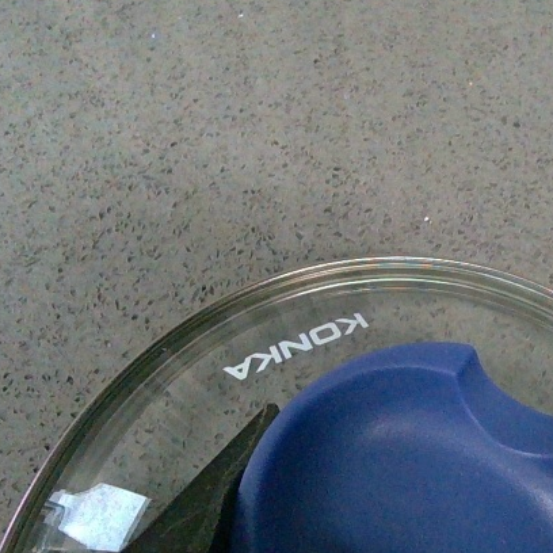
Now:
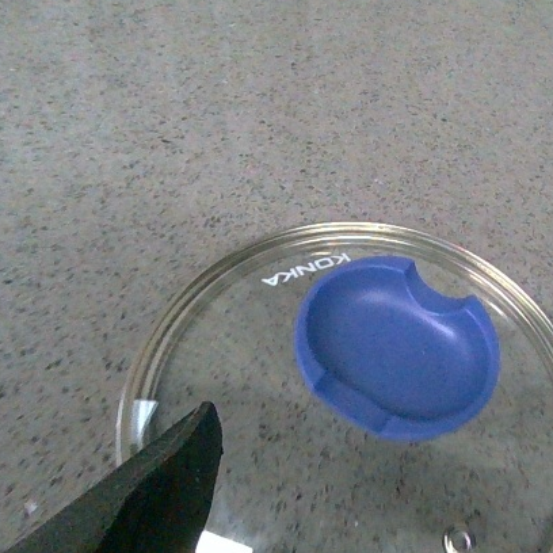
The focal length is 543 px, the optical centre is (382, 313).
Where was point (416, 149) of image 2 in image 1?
[481, 170]
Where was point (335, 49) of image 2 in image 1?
[371, 37]
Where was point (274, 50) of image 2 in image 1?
[293, 44]
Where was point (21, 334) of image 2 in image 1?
out of view
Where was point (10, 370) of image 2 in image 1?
out of view
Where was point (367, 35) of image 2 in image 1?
[413, 16]
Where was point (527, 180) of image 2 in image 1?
out of view
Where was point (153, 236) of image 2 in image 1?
[119, 321]
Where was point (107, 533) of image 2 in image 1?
on the gripper
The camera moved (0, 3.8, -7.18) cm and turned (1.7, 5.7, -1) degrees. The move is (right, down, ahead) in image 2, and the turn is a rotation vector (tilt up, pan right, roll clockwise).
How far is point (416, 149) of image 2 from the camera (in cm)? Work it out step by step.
Match in image 1: (481, 170)
Lens distortion: small
Without the rotation = (481, 170) rotated by (-1.7, -5.7, 1) degrees = (428, 190)
Parallax in y = 190 − 149 = 41 px
Pixels from centre = 190 − 313 = -123 px
Depth = (focal length × move down − pixels from centre × move ahead) / parallax = (543 × 3.8 − (-123) × (-7.18)) / 41 = (2063.4 − 883.14) / 41 = 1180.26 / 41 = 28.8 cm
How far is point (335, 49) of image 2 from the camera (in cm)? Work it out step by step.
Match in image 1: (371, 37)
Lens distortion: small
Without the rotation = (371, 37) rotated by (-1.7, -5.7, 1) degrees = (322, 55)
Parallax in x = 322 − 335 = -13 px
Pixels from centre = 322 − 382 = -60 px
Depth = (focal length × move right − pixels from centre × move ahead) / parallax = (543 × 0 − (-60) × (-7.18)) / (-13) = (0 − 430.8) / (-13) = -430.8 / (-13) = 33.1 cm
